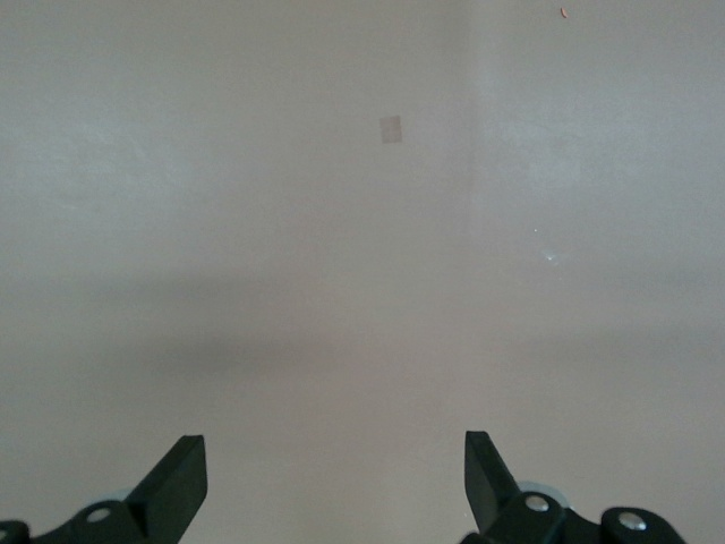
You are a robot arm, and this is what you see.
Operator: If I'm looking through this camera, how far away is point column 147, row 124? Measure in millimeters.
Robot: 506 mm.
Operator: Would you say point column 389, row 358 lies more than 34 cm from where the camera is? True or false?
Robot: True.
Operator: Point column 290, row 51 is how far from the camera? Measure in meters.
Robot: 0.493 m.
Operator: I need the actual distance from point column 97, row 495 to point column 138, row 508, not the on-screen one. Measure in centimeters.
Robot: 60.8 cm.
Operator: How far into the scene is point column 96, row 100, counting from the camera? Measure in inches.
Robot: 19.8 in.
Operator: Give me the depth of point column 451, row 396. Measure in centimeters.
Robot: 56.3 cm.
